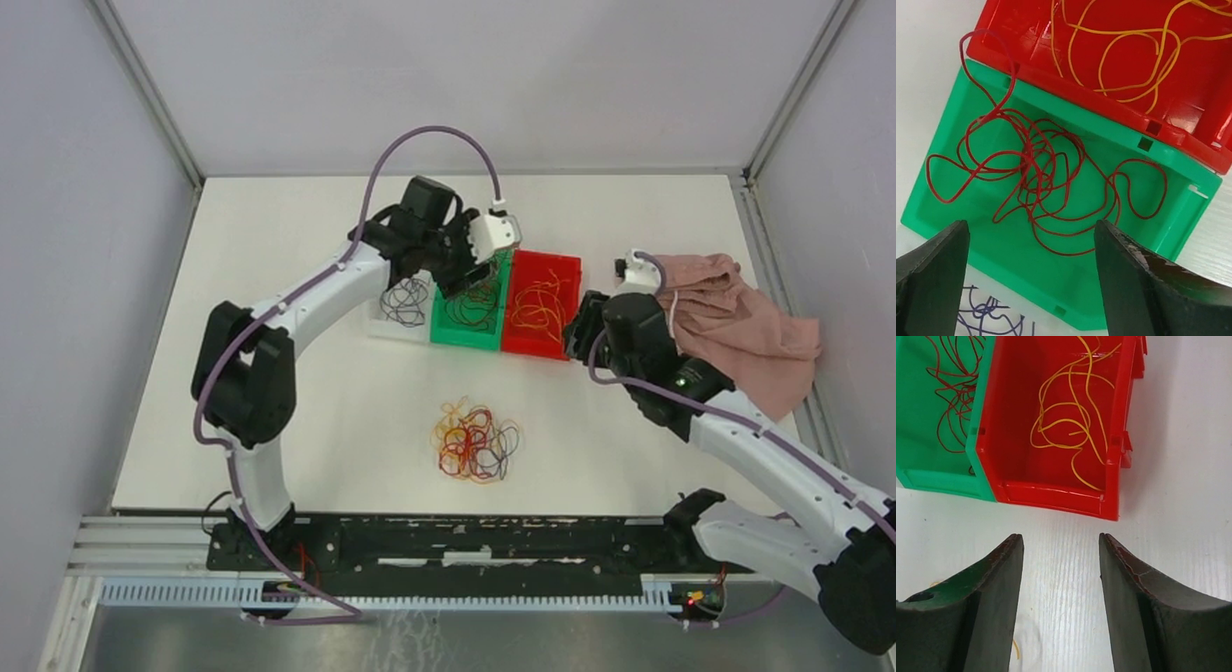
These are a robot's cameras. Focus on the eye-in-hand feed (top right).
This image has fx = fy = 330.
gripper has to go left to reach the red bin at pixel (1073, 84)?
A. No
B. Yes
A
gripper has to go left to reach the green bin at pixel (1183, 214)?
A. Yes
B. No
B
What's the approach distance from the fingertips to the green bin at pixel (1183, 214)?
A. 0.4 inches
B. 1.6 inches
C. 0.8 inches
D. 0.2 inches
B
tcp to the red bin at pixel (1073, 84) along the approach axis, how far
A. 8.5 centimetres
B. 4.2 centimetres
A
